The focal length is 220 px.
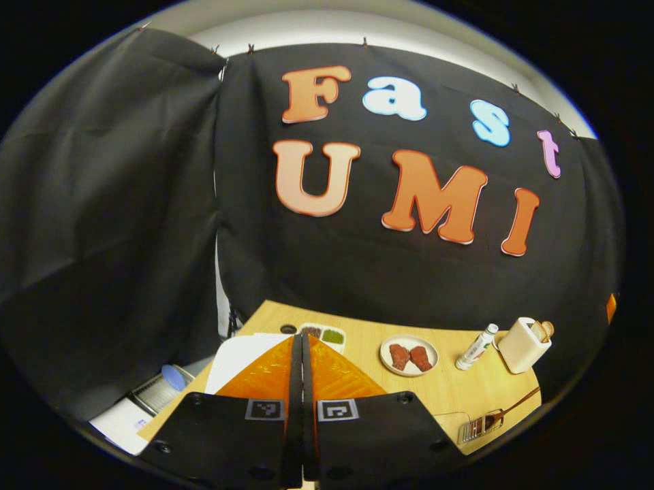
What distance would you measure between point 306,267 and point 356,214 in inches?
12.12

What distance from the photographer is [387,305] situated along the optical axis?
0.825 meters

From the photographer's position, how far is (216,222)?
882 millimetres

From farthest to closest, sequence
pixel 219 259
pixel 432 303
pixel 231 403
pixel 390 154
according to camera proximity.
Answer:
pixel 219 259
pixel 432 303
pixel 390 154
pixel 231 403

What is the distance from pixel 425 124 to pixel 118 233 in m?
1.082

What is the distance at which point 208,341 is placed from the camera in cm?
100.9

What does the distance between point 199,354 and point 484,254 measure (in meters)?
1.513

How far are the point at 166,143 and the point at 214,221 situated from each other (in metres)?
0.457

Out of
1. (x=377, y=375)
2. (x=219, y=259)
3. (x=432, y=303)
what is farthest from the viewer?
(x=219, y=259)

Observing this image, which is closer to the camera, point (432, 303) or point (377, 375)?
point (377, 375)

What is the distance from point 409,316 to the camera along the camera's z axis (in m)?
0.817

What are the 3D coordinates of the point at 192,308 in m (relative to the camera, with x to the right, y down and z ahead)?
(-0.613, 0.339, 0.827)

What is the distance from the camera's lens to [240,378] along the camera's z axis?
87 millimetres

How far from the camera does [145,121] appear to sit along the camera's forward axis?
39.0cm

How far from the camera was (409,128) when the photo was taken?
2.086 feet

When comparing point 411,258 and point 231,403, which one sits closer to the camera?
point 231,403

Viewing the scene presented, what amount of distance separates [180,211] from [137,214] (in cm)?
19.9

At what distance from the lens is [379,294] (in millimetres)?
818

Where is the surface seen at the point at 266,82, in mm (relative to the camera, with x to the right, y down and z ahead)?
(-229, -804, 665)

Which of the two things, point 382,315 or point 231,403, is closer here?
point 231,403

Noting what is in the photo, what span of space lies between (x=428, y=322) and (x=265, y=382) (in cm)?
91.2

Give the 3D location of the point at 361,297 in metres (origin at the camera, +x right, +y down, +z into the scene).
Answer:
(0.141, 0.237, 0.839)

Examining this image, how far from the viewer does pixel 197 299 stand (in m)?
0.851
